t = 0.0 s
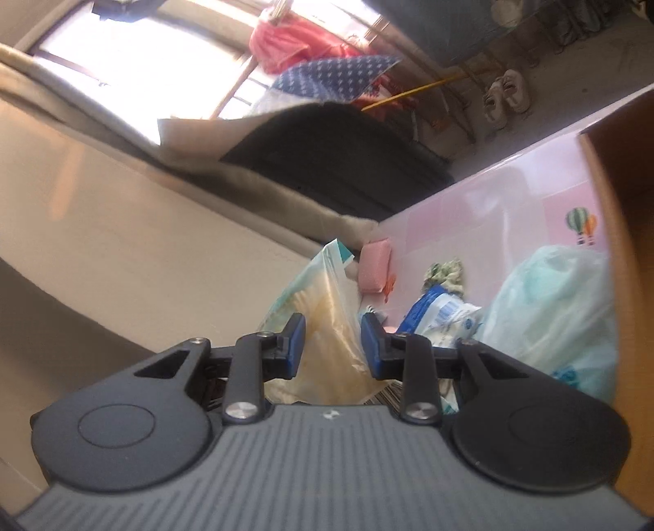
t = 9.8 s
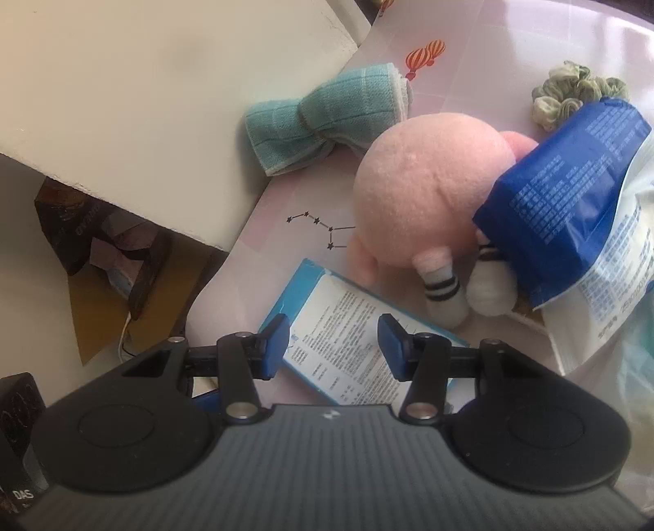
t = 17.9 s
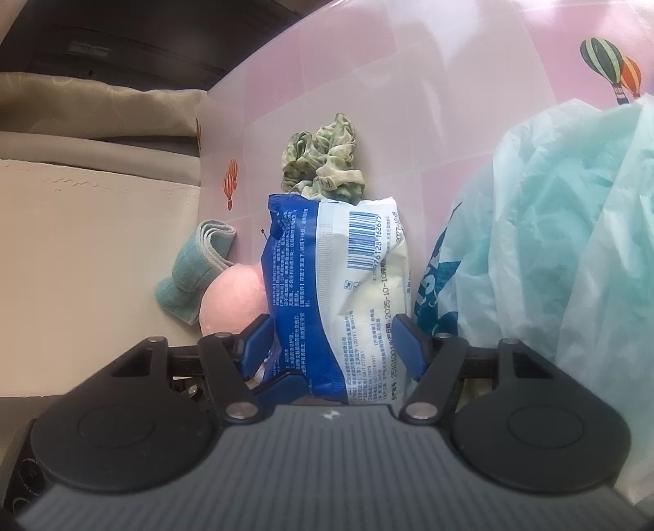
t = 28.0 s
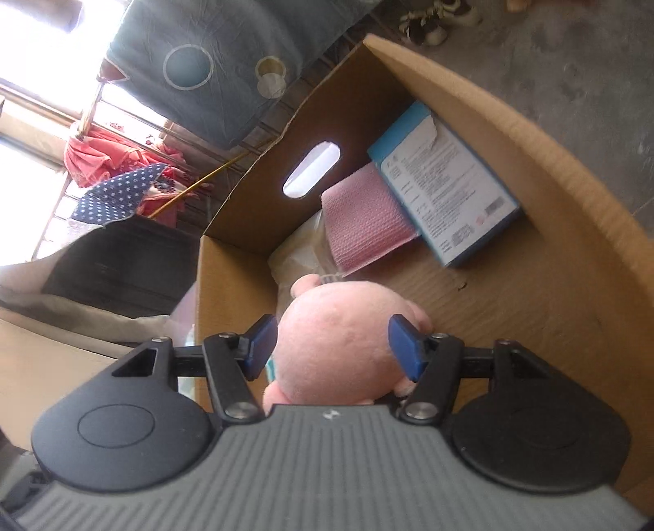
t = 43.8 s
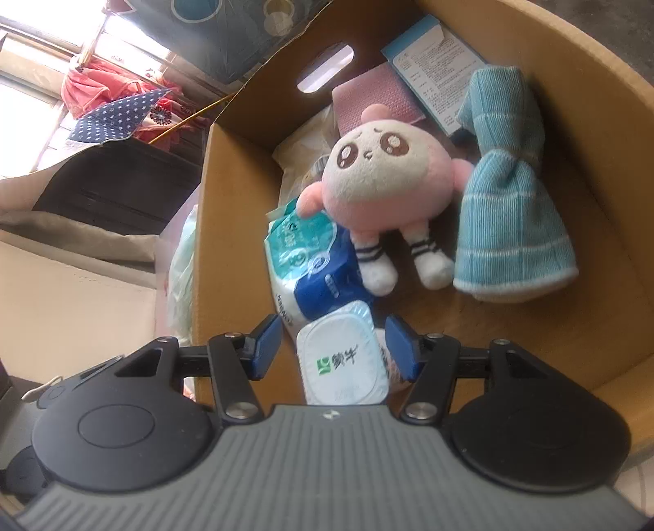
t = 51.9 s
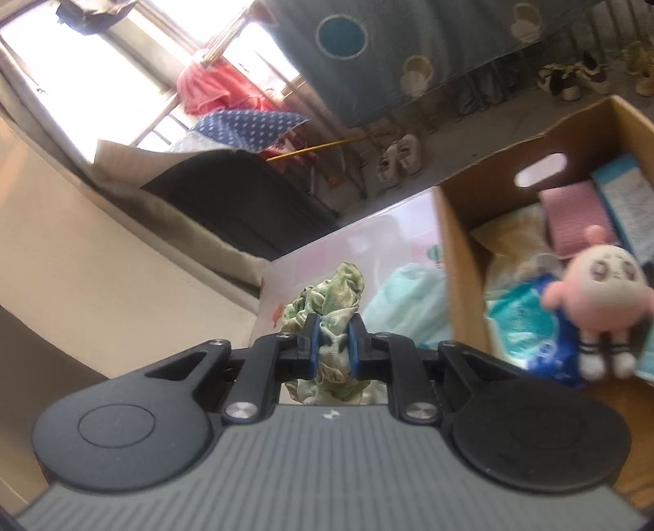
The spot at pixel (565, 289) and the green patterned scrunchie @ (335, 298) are 233 mm apart.
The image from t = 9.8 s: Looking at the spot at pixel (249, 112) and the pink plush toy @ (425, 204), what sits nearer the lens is the pink plush toy @ (425, 204).
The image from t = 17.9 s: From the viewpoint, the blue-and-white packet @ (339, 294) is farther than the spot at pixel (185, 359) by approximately 60 mm.
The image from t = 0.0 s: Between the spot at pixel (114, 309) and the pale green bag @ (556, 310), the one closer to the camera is the pale green bag @ (556, 310).
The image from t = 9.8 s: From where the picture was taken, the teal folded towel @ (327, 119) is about 214 mm away.
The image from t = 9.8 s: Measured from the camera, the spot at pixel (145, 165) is 207 mm away.
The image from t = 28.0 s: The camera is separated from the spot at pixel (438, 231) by 205 mm.
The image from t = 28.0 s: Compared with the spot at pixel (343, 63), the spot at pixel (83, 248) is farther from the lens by 448 mm.
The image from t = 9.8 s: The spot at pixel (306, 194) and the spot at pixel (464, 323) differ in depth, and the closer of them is the spot at pixel (464, 323).
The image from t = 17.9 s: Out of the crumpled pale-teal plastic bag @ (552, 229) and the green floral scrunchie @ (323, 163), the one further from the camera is the green floral scrunchie.
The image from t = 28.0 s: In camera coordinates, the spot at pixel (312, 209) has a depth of 341 mm.
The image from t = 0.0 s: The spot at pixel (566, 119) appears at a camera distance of 732 mm.
